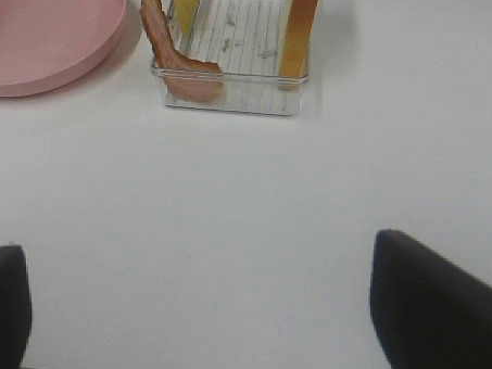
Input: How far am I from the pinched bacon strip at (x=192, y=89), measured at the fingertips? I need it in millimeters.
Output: 352
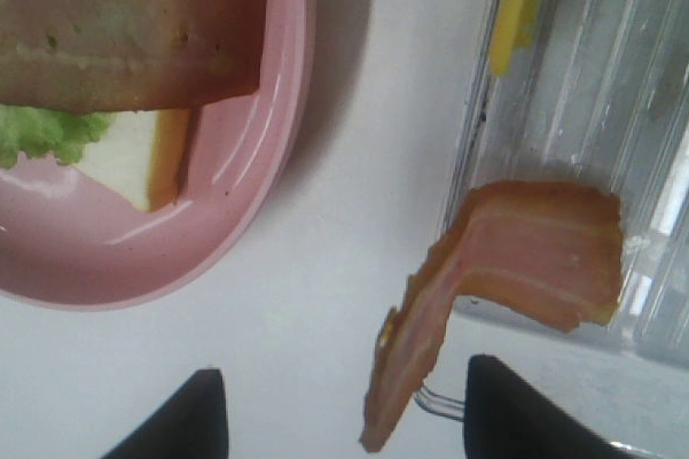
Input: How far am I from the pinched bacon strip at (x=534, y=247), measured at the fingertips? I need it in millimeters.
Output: 96
